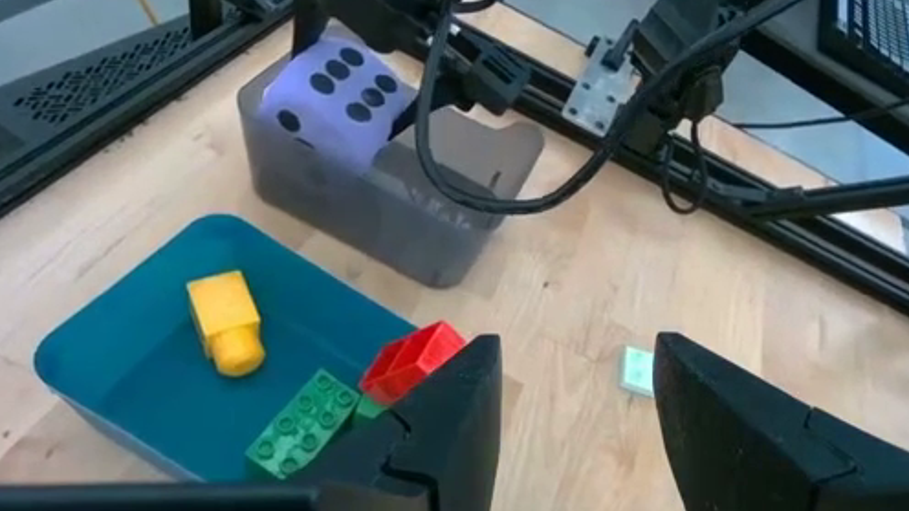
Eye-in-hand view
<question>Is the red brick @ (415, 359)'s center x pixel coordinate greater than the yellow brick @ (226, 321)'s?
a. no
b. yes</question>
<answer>b</answer>
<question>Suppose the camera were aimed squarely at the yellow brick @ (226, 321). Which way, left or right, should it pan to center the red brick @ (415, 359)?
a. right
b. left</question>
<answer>a</answer>
